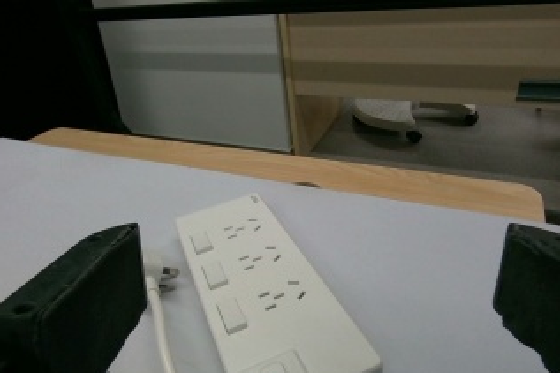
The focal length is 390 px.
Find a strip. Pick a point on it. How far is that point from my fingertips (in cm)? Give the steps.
Where the fingertips would meet: pixel (314, 234), depth ≈ 11.2 cm
Strip: pixel (272, 299), depth ≈ 26.8 cm
Ahead = object depth - fingertip depth = 26.8 - 11.2 = 15.6 cm
Right of the fingertips ≈ -1.6 cm
Down from the fingertips ≈ 5.5 cm
Straight-line distance = √(ahead² + right² + down²) = √(15.6² + (-1.6)² + 5.5²) = 16.6 cm
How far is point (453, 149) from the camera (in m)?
1.75
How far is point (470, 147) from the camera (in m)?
1.74
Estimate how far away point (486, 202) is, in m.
0.41
